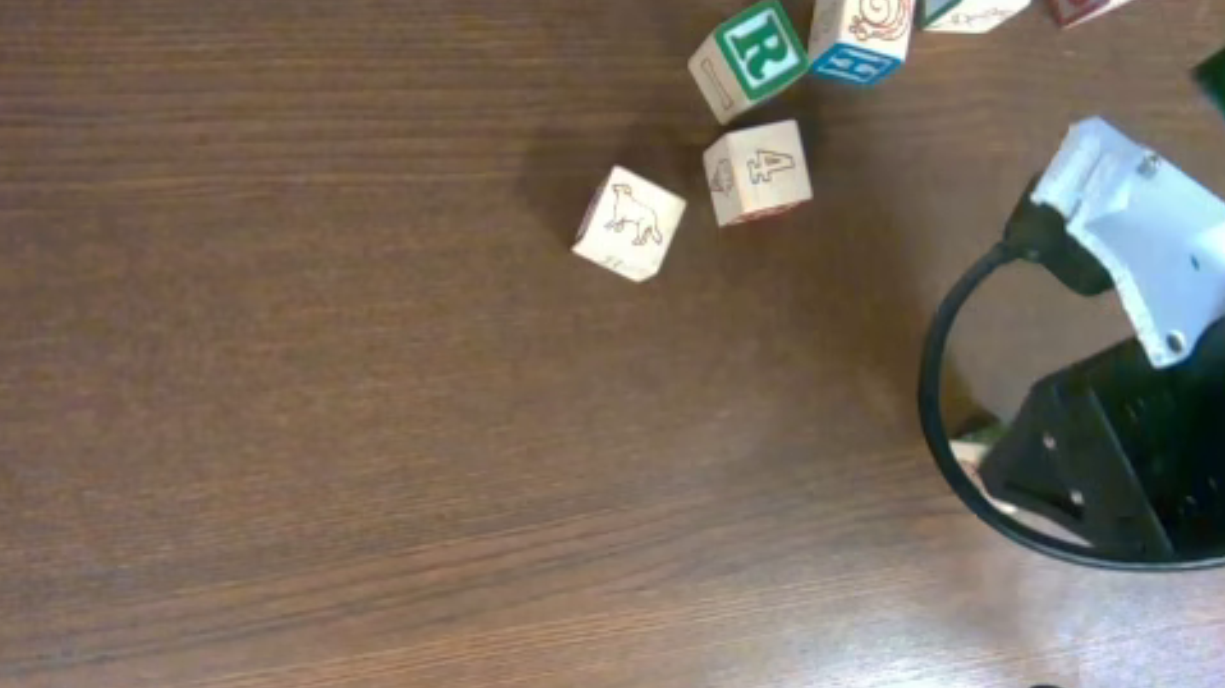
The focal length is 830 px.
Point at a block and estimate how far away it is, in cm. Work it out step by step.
Position in the image: (748, 62)
Endpoints: (698, 87), (794, 34)
Span in the image = sqrt((794 - 698)^2 + (87 - 34)^2) = 110 px
Real span: about 4.1 cm
Depth = focal length * real span / span in the image = 830 * 4.1 / 110 = 30.9 cm
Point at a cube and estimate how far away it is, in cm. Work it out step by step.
Position in the image: (753, 159)
Endpoints: (708, 184), (803, 161)
Span in the image = sqrt((803 - 708)^2 + (184 - 161)^2) = 98 px
Real span: about 3.7 cm
Depth = focal length * real span / span in the image = 830 * 3.7 / 98 = 31.3 cm
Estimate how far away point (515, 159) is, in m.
0.323
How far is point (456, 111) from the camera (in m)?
0.318
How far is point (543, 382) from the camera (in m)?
0.331
